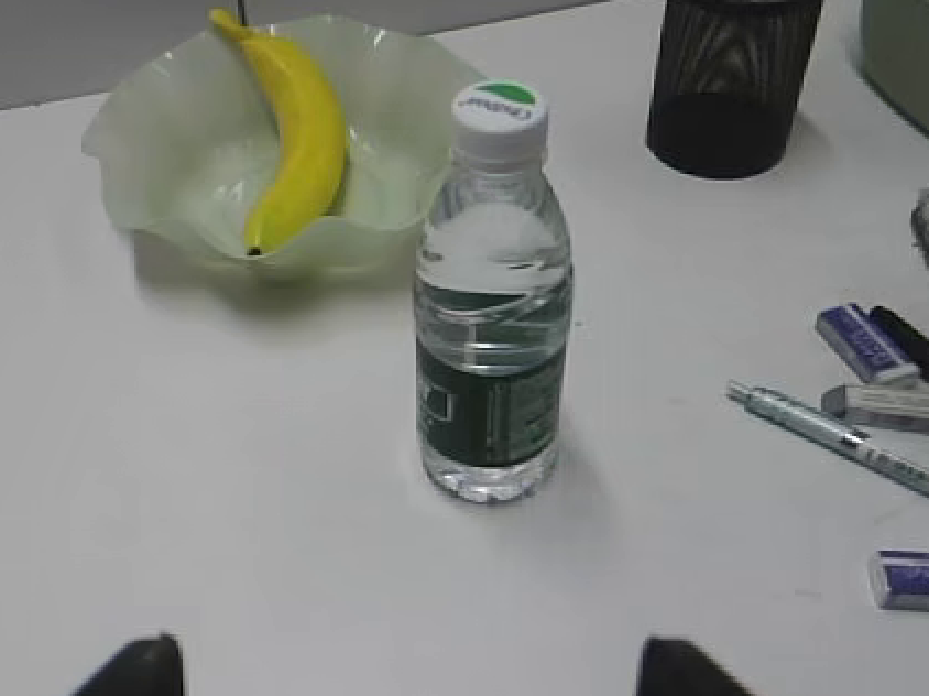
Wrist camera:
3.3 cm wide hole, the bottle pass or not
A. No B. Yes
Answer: A
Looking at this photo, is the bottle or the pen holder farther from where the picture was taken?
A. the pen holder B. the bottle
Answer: A
